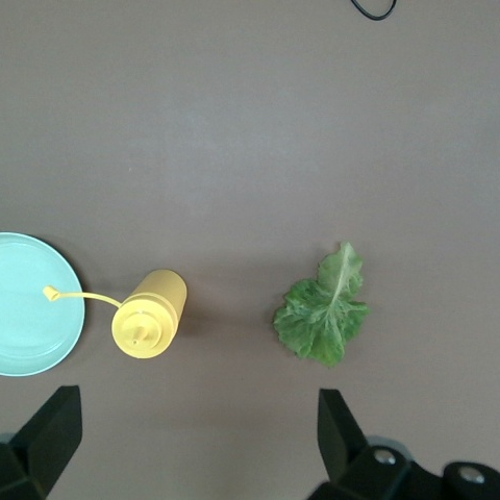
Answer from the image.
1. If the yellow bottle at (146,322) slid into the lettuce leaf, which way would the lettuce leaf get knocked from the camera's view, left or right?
Right
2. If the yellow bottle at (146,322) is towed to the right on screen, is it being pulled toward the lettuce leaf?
Yes
